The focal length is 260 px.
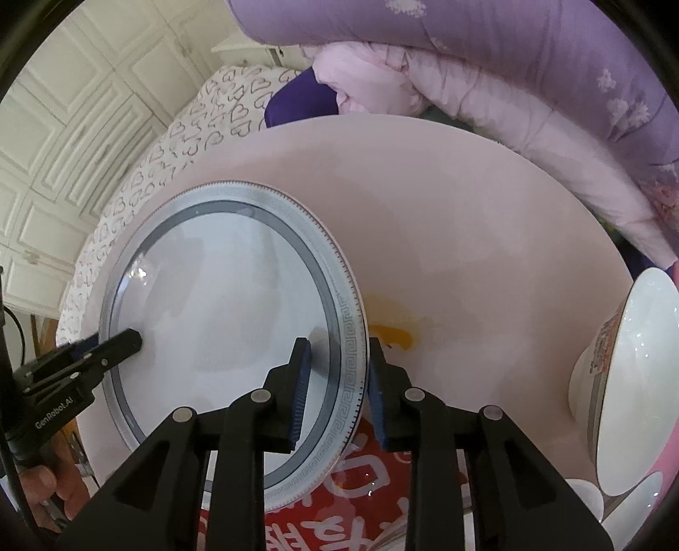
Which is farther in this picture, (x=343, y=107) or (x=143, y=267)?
(x=343, y=107)

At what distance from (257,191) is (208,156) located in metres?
0.112

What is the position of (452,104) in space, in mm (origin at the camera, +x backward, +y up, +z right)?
(-326, 286, 196)

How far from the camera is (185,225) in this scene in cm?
15.6

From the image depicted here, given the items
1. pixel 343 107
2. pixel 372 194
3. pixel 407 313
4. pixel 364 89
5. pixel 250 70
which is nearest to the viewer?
pixel 407 313

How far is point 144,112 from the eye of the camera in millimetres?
982

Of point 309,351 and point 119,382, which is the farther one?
point 119,382

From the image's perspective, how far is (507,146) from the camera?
0.329 metres

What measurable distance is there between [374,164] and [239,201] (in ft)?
0.301

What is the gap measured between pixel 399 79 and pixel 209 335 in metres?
0.431

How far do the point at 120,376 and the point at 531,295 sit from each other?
0.972 ft

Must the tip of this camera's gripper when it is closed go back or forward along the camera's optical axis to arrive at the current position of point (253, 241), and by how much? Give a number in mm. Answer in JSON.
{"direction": "forward", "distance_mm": 22}

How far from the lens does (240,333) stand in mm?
149

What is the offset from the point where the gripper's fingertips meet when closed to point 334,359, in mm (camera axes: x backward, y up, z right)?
(12, -1, -1)

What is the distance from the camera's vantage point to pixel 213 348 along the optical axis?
0.151 meters

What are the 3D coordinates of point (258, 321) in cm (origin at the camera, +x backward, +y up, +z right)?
(-14.8, -2.5, -4.4)

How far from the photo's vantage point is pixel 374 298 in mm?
141

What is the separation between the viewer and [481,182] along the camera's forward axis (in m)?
0.146

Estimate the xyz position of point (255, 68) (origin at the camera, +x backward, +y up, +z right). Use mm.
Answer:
(-815, 906, -336)

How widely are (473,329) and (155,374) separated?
214 mm

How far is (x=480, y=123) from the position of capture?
1.073 feet

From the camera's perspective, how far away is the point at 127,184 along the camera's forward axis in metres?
0.899

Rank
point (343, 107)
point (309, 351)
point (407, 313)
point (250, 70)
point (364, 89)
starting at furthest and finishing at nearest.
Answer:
point (250, 70) → point (343, 107) → point (364, 89) → point (407, 313) → point (309, 351)

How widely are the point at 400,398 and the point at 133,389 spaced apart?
0.197 metres

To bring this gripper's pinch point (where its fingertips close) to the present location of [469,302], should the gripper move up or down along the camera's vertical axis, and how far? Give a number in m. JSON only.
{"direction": "up", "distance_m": 0.023}

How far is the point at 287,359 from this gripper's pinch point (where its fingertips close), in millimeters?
30

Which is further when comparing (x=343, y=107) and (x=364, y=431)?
(x=343, y=107)
